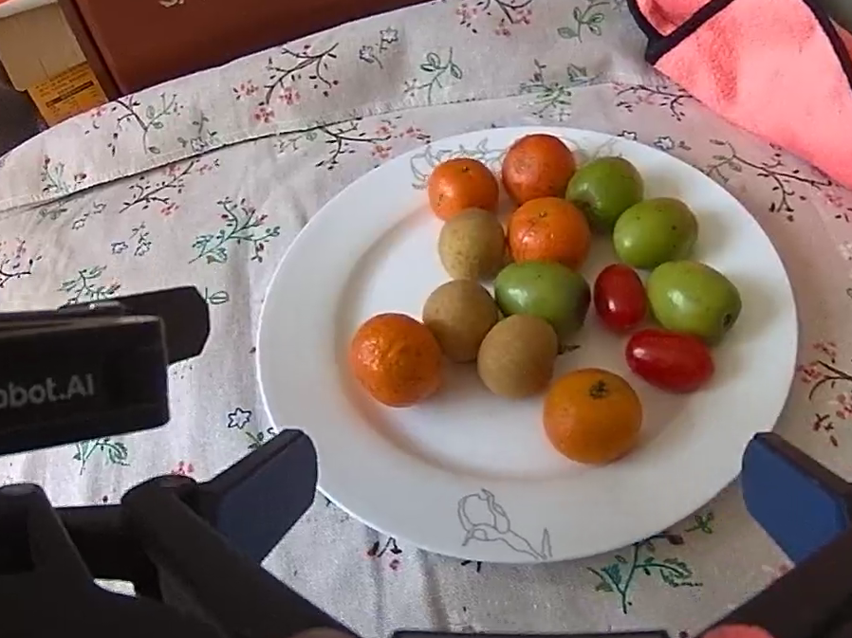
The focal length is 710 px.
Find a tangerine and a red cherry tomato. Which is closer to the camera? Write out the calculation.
Tangerine: at (546, 228), depth ≈ 26.9 cm
Red cherry tomato: at (672, 361), depth ≈ 23.6 cm
Compare the depths: 23.6 < 26.9
Answer: red cherry tomato
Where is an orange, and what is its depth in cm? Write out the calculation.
Position in the image: (593, 412)
Edge pixels: (544, 412), (641, 419)
Span in the image = √((641 − 544)² + (419 − 412)²) = 97 px
Actual span ≈ 3.1 cm
Distance from the camera = focal length × actual span ÷ span in the image = 710 × 3.1 ÷ 97 = 22.7 cm
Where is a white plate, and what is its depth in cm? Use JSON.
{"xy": [461, 472], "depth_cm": 22.9}
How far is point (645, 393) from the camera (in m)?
0.24
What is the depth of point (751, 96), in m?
0.35
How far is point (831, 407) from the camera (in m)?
0.24
